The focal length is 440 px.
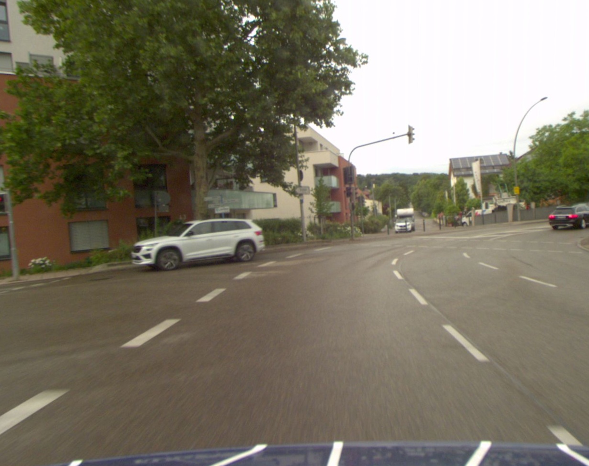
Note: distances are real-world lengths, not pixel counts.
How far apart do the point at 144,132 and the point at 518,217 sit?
30.6m

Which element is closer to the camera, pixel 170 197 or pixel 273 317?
pixel 273 317

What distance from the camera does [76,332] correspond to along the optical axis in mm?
7405

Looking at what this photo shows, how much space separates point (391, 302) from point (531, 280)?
413 centimetres

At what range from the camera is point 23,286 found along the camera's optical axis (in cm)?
1519

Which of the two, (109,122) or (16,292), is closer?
(16,292)

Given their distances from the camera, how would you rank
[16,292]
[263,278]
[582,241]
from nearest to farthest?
1. [263,278]
2. [16,292]
3. [582,241]

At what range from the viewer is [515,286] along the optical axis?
30.1 ft

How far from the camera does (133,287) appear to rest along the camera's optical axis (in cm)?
1220

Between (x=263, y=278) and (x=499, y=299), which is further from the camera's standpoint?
(x=263, y=278)

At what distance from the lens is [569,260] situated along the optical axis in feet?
43.6

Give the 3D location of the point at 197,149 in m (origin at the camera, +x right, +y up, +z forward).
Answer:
(-4.78, 4.27, 22.86)

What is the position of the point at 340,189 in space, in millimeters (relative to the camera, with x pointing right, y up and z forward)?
(5996, 5370, 53574)

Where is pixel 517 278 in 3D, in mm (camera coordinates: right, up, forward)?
(5671, -1133, 10470)

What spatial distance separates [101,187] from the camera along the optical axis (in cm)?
1912

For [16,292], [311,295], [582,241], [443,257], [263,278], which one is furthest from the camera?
[582,241]

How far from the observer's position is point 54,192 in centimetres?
1922

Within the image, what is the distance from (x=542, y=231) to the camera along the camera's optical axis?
81.4 ft

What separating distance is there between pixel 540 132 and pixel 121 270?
42442 millimetres

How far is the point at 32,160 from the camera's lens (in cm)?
1827

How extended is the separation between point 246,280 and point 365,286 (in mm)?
3516

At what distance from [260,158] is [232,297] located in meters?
13.1

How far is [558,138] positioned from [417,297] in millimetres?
41593
